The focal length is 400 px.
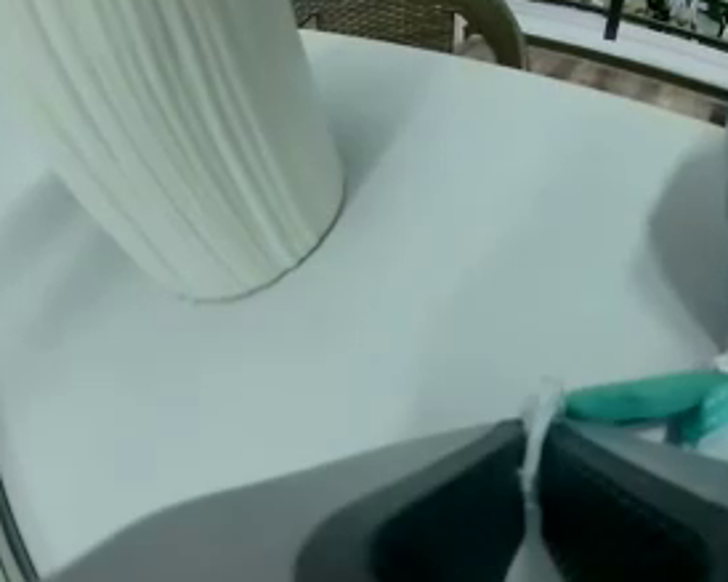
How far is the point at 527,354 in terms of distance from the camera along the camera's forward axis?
0.381 ft

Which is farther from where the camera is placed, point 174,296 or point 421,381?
point 174,296

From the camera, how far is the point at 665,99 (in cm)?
114.8

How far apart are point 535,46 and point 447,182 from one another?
178.3 centimetres

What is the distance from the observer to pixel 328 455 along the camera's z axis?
0.394 ft

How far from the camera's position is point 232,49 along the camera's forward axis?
0.10 meters

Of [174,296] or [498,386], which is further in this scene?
[174,296]

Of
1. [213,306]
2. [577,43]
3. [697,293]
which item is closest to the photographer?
[697,293]

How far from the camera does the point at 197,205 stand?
4.66 inches

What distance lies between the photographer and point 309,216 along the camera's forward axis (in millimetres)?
146

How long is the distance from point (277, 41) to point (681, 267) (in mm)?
153

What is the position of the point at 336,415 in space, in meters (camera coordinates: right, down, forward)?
(-0.009, 0.037, 0.125)

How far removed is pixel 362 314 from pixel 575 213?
3.44 inches

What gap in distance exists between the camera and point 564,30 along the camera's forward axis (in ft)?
4.50

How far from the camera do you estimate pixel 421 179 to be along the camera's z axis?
165 millimetres

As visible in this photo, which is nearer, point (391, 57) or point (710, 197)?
point (710, 197)

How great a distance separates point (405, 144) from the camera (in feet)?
0.59

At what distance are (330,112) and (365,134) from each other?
0.098 feet

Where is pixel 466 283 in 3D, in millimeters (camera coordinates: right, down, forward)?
(34, -2, 135)

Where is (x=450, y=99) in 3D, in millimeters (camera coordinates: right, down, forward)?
(39, -98, 191)

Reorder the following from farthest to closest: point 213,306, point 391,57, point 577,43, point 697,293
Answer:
point 577,43, point 391,57, point 213,306, point 697,293

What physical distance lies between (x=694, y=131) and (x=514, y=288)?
135 mm

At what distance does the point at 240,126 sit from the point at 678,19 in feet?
7.11
